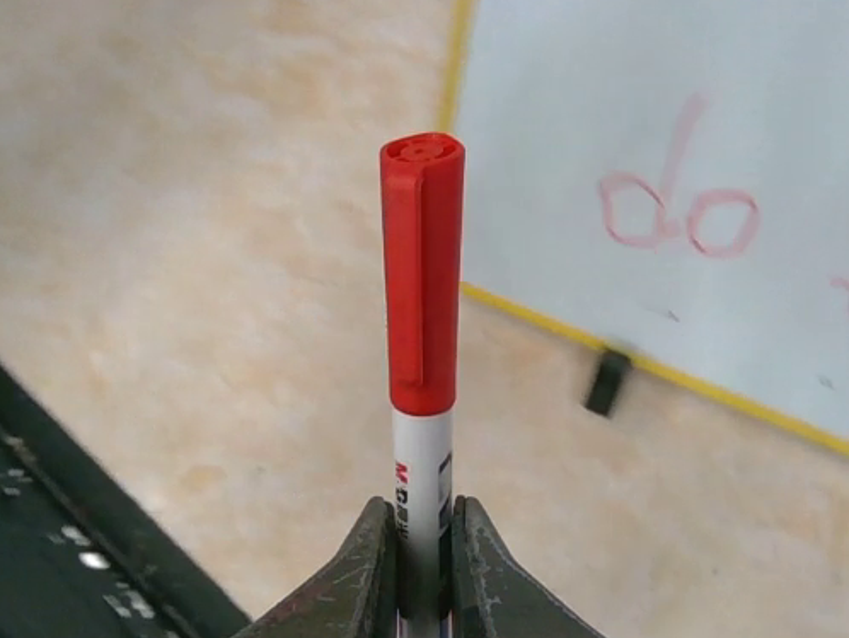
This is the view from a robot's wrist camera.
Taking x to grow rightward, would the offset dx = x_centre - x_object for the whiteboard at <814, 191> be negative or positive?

Negative

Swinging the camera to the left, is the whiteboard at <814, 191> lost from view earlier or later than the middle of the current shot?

Earlier

